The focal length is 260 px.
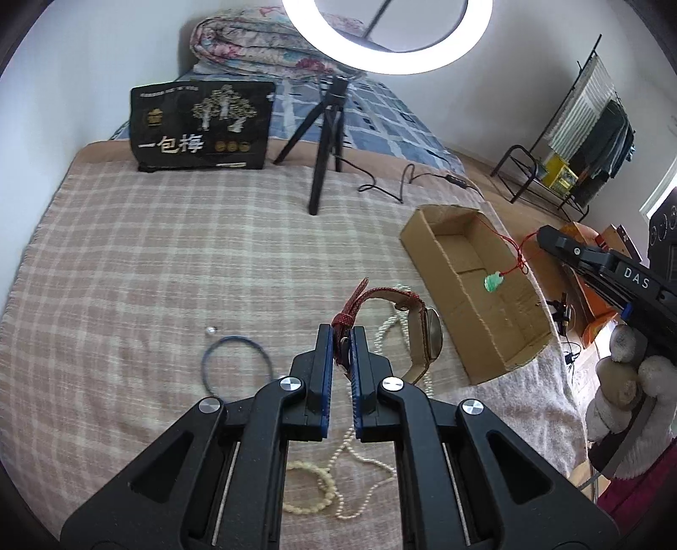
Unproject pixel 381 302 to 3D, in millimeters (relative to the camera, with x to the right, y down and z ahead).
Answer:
(51, 43, 318)

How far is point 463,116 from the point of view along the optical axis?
1.521m

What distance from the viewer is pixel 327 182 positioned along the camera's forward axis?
428mm

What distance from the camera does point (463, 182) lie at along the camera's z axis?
1.984 feet

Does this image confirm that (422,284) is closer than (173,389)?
No

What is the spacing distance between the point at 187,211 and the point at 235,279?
0.133 metres

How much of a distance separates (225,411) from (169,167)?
0.430 meters

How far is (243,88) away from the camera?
0.292 m

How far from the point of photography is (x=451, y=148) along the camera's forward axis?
1.775 m

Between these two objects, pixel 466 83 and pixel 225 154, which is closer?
pixel 225 154

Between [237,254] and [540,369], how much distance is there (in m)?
0.519

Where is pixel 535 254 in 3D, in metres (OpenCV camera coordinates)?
(1.177, -0.073, 1.245)

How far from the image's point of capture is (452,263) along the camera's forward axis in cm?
39.5

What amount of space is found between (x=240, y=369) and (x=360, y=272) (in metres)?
0.189

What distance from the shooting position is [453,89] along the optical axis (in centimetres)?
134.8

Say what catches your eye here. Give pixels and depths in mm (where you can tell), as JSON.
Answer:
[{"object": "blue bangle", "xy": [237, 364]}, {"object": "green jade pendant", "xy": [493, 281]}, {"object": "red cord", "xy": [520, 258]}, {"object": "tripod", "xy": [325, 140], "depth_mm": 333}, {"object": "open cardboard box", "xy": [465, 249], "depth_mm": 427}, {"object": "black snack bag", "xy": [203, 127], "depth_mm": 313}]

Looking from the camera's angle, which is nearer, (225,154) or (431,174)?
(225,154)

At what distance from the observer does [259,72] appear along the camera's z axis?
0.768m
